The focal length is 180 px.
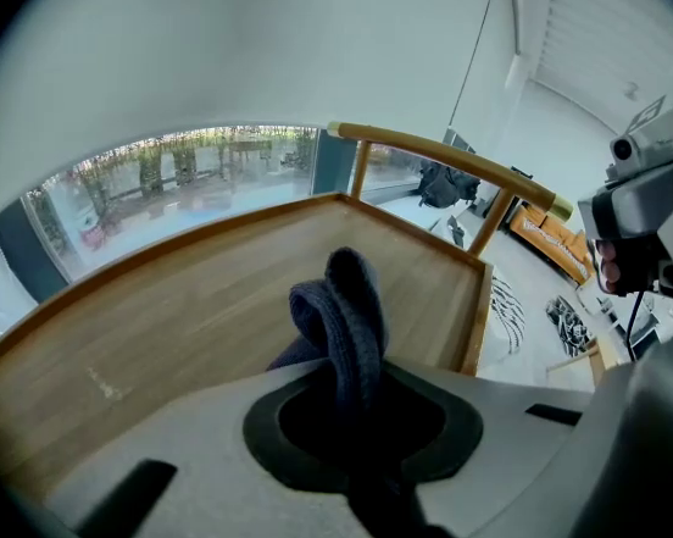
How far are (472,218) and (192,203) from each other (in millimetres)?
3273

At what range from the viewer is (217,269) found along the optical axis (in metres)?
0.170

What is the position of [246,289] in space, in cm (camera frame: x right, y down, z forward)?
(-8.1, 1.9, 16.0)

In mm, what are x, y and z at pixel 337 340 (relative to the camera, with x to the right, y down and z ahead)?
(0, 32, 80)

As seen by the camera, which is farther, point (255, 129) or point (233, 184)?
point (233, 184)

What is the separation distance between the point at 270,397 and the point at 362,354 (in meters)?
0.043

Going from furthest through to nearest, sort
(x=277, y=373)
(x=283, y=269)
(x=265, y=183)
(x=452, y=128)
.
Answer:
(x=452, y=128)
(x=265, y=183)
(x=283, y=269)
(x=277, y=373)

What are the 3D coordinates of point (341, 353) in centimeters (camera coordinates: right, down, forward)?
(0.2, 3.8, 7.9)

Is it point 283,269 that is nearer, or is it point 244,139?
point 283,269

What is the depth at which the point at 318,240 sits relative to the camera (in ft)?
0.751

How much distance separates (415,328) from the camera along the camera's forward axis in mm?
147

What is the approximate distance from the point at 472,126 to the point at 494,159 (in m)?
1.712

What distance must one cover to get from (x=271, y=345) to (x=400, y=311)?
0.112 metres

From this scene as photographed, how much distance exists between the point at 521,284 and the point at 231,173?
2.489 m

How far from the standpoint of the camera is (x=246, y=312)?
5.60 inches

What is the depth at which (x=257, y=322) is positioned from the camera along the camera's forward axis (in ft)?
0.451

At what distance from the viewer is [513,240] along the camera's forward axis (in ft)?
7.164

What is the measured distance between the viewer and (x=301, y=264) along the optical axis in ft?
0.636

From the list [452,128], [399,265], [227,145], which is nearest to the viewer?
[399,265]

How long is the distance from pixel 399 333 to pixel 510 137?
12.424 feet

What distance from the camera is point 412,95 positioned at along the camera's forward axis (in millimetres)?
512

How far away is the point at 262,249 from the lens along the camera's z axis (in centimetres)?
20.2
